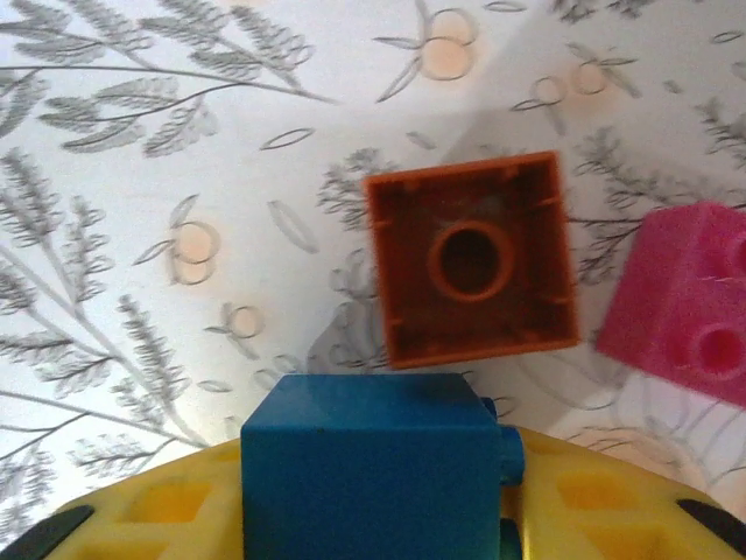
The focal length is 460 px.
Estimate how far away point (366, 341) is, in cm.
9.8
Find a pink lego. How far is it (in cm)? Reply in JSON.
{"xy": [674, 326], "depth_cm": 7.6}
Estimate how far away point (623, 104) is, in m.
0.094
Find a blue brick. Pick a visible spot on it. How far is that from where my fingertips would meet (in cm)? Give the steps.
Where the fingertips would meet: at (382, 453), depth ≈ 9.3 cm
Blue brick: at (364, 467), depth ≈ 6.6 cm
Ahead = object depth - fingertip depth = 6.6 - 9.3 = -2.7 cm
Right of the fingertips ≈ -0.3 cm
Down from the fingertips ≈ -0.8 cm
Straight-line distance = √(ahead² + right² + down²) = √((-2.7)² + (-0.3)² + (-0.8)²) = 2.8 cm
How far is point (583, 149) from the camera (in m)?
0.095
